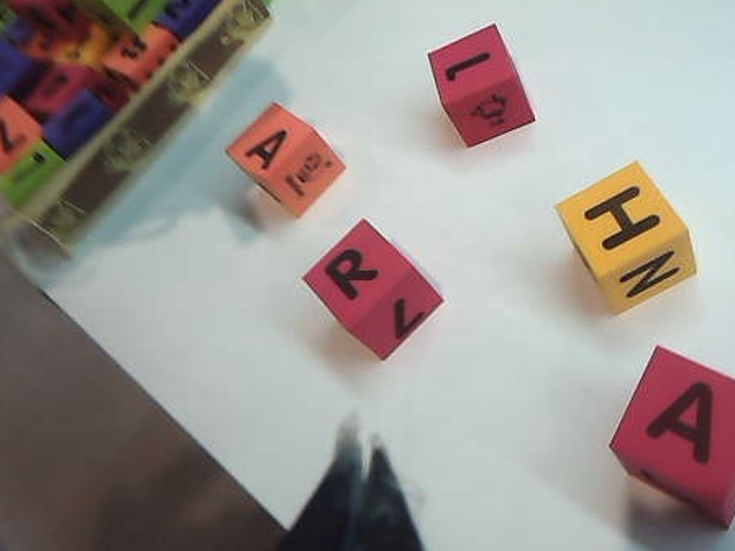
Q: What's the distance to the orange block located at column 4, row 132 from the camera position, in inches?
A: approximately 24.9 in
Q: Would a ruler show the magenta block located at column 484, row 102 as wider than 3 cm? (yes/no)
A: yes
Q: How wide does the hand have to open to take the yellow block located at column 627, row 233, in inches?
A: approximately 2.0 in
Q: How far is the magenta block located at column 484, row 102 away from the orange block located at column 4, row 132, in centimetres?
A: approximately 42.5 cm
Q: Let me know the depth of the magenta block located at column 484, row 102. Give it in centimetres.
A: approximately 47.7 cm
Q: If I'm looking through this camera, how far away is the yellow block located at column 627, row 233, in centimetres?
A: approximately 37.8 cm
